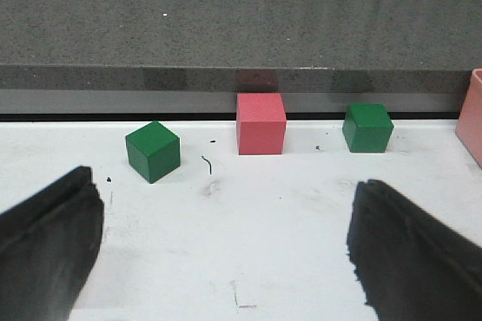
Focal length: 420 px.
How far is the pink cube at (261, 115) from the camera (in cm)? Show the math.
True size ≈ 8.1 cm
Endpoints: (261, 94), (261, 153)
Size in pixels = 153 - 94 = 59 px
Depth = focal length × true size / size in pixels = 420 × 8.1 / 59 = 57.7 cm
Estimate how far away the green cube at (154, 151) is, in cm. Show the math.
True size ≈ 6.4 cm
Endpoints: (141, 129), (167, 172)
Size in pixels = √((167 - 141)² + (172 - 129)²) = 50 px
Depth = focal length × true size / size in pixels = 420 × 6.4 / 50 = 53.8 cm
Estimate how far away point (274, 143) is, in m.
0.563
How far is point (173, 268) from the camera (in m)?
0.440
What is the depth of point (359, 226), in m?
0.108
